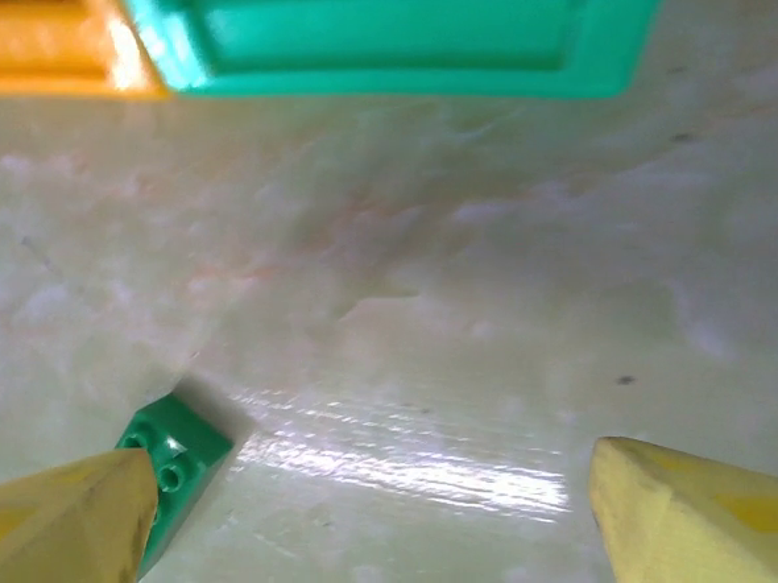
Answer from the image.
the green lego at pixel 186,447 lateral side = left
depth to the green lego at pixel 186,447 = 7 in
